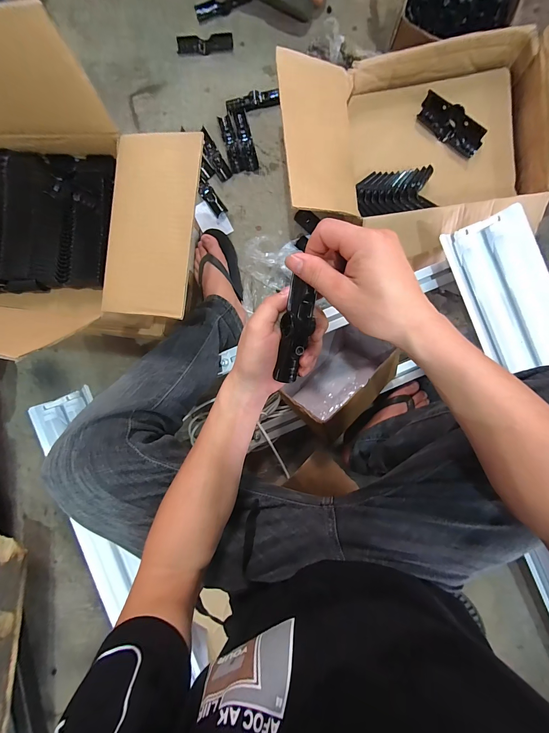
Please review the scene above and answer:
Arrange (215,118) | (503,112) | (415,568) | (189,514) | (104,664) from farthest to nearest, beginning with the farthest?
(215,118), (503,112), (415,568), (189,514), (104,664)

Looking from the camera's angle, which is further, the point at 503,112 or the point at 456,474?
the point at 503,112

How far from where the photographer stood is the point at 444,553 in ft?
1.16

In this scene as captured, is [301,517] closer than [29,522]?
Yes

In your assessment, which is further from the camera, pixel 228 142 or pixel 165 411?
pixel 228 142

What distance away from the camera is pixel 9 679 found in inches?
25.86

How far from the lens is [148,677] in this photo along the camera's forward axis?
0.21m

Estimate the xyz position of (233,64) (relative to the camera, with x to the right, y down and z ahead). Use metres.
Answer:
(-0.095, -0.699, 0.688)

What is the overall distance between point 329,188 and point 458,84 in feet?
1.17

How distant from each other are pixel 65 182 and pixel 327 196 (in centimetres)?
43.5

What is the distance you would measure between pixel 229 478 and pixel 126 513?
0.13m

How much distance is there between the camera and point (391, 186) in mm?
552

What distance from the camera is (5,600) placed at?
2.211 ft

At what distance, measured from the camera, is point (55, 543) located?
0.78 m

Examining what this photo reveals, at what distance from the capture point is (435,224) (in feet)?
1.75

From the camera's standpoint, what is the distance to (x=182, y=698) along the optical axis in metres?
0.21

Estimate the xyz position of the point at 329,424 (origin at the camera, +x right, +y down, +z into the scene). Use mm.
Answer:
(92, 96, 493)

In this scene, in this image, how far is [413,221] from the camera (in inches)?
20.93

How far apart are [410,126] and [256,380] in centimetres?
61.7

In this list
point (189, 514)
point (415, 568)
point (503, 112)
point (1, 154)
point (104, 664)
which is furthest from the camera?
point (503, 112)

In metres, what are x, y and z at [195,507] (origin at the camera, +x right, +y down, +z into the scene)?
(-0.085, 0.152, 0.320)

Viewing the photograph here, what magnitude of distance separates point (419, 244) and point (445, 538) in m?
0.48

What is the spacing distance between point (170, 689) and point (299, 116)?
2.356 ft
